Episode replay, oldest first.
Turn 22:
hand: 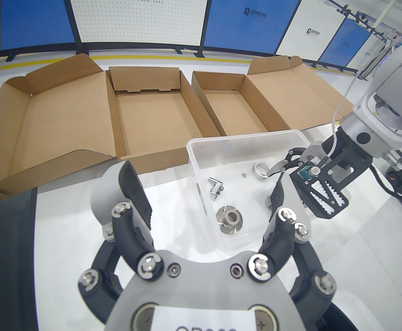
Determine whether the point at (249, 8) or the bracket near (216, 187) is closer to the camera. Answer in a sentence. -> Comparing the point at (249, 8) with the bracket near (216, 187), the nearer to the camera is the bracket near (216, 187).
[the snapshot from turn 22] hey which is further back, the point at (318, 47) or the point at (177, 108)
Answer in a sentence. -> Comparing the point at (318, 47) with the point at (177, 108), the object at greater depth is the point at (318, 47).
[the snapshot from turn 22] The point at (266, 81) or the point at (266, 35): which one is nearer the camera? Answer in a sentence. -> Of the point at (266, 81) and the point at (266, 35), the lower depth value goes to the point at (266, 81).
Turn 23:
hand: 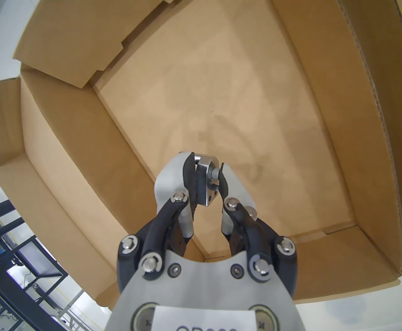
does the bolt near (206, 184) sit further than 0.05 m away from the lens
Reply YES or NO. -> YES
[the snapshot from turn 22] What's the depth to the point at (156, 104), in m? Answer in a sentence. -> The distance from the camera to the point at (156, 104) is 0.461 m.
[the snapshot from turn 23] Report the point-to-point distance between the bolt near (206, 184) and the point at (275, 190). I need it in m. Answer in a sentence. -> Taking depth into account, the bolt near (206, 184) and the point at (275, 190) are 0.085 m apart.
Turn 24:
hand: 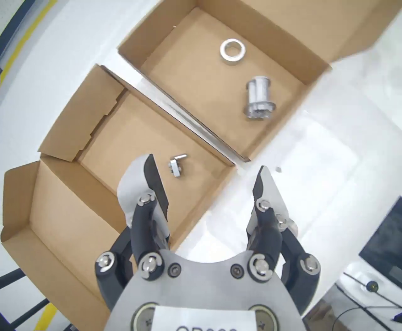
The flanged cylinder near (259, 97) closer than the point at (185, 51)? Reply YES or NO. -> YES
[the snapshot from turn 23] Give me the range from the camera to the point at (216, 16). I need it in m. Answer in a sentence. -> From the look of it, the point at (216, 16) is 0.119 m from the camera.
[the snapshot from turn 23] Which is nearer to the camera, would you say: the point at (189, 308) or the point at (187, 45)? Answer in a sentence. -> Looking at the point at (189, 308) and the point at (187, 45), what sits nearer the lens is the point at (189, 308).
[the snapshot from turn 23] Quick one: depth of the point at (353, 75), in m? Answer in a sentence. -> The estimated depth of the point at (353, 75) from the camera is 0.087 m.
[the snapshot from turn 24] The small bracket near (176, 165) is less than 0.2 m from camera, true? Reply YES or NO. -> NO
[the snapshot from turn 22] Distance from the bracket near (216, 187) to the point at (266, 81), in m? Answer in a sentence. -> distance from the point at (266, 81) to the bracket near (216, 187) is roughly 0.463 m
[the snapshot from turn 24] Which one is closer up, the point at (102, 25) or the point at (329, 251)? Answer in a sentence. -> Weighing the point at (102, 25) against the point at (329, 251) for camera distance, the nearer is the point at (329, 251).
